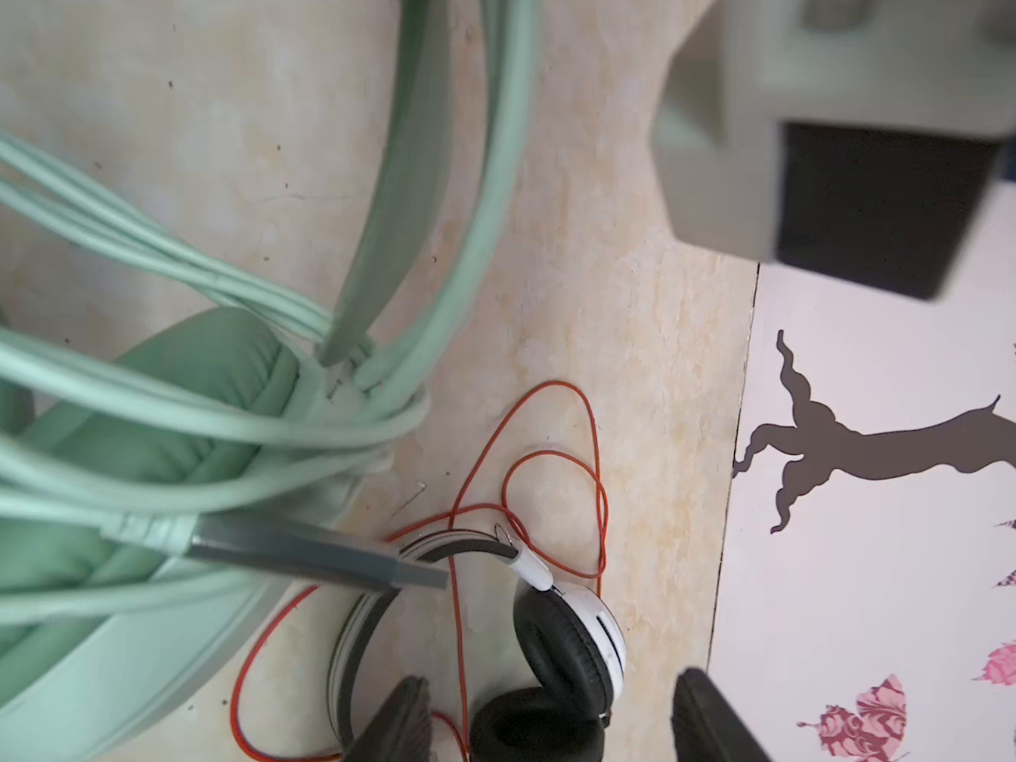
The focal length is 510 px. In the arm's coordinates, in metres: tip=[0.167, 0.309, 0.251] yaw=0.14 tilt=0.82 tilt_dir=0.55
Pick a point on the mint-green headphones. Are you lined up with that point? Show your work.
Mint-green headphones: at (38, 619)
Going straight down, the gripper lands at: (209, 452)
Gap right in the picture ≈ -0.062 m
Gap up in the picture ≈ 0.024 m, after correcting for the viewing angle (in raw pixels, the point is below the landing spot)
Picture right, in the arm's axes = (cos(yaw), sin(yaw)) = (cos(0.14), sin(0.14)) = (0.990, 0.140)
Picture up, in the arm's axes = (-sin(yaw), cos(yaw)) = (-0.140, 0.990)
Move = gap right × picture right + gap up × picture up = -0.062 × (0.990, 0.140) + 0.024 × (-0.140, 0.990) = (-0.065, 0.015) m
Target = tip + move = (0.167, 0.309) + (-0.065, 0.015) = (0.102, 0.324) m
Distance to move = √((-0.065)² + 0.015²) = 0.067 m
Lined up (within 0.02 m)? 0.067 ≥ 0.02, so no
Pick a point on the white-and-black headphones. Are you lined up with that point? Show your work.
White-and-black headphones: at (537, 732)
Going straight down, the gripper lands at: (209, 452)
Gap right in the picture ≈ 0.175 m
Gap up in the picture ≈ -0.223 m
Picture right, in the arm's axes = (cos(yaw), sin(yaw)) = (cos(0.14), sin(0.14)) = (0.990, 0.140)
Picture up, in the arm's axes = (-sin(yaw), cos(yaw)) = (-0.140, 0.990)
Move = gap right × picture right + gap up × picture up = 0.175 × (0.990, 0.140) + (-0.223) × (-0.140, 0.990) = (0.204, -0.196) m
Target = tip + move = (0.167, 0.309) + (0.204, -0.196) = (0.371, 0.113) m
Distance to move = √(0.204² + (-0.196)²) = 0.283 m
Lined up (within 0.02 m)? 0.283 ≥ 0.02, so no
